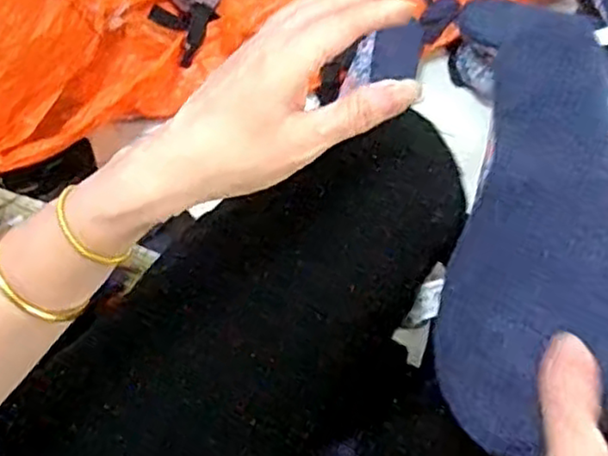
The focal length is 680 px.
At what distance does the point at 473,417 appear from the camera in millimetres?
350

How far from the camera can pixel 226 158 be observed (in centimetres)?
30.2

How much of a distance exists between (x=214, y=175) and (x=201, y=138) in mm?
17

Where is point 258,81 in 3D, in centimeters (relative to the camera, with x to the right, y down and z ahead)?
(-2.1, -6.6, 29.8)

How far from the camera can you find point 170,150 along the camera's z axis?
30.4 cm

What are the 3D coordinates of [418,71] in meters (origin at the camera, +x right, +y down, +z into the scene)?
(0.146, -0.206, 0.880)

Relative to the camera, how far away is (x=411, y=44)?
83.9 cm

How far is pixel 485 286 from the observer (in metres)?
0.370

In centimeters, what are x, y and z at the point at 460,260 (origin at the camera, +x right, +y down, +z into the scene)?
(8.1, 1.4, 38.0)

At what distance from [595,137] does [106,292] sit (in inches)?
12.29

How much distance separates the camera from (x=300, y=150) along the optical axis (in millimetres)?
308

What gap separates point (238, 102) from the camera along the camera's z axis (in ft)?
0.983

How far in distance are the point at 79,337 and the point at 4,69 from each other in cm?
38.0

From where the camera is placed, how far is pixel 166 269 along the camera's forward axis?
465mm

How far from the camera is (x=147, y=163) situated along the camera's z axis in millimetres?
307
